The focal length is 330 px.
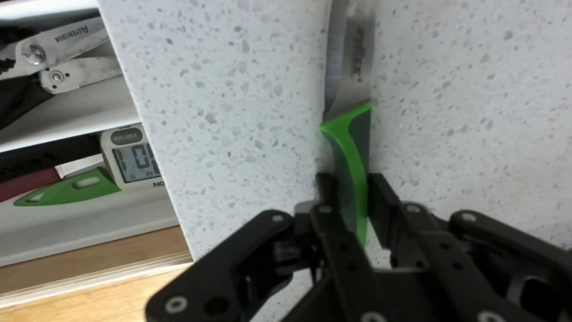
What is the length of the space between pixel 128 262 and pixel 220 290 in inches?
8.19

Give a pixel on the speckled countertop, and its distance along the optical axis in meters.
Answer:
(236, 134), 0.157 meters

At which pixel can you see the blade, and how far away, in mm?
(351, 58), 147 mm

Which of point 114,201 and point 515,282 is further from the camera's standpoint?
point 114,201

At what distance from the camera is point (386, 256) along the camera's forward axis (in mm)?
193

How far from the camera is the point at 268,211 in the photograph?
123 millimetres

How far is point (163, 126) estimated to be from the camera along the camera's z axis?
152 mm

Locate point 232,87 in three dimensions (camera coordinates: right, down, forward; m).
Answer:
(-0.026, -0.034, 0.150)

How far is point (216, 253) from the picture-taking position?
0.331ft

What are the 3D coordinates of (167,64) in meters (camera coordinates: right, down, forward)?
(-0.053, -0.043, 0.143)

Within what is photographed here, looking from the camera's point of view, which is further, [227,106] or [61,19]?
[61,19]

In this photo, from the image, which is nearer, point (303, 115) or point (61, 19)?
point (303, 115)

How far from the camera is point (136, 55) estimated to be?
140 millimetres

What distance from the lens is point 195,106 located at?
0.494ft

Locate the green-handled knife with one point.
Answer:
[348,128]

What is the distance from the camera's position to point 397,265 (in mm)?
128

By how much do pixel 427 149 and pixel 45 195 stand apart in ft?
1.101

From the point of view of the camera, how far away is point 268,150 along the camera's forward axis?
0.162 m

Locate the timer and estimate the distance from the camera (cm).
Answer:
(136, 158), 29.9 cm

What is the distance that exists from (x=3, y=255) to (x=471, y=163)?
0.378m

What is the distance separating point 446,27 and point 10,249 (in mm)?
381
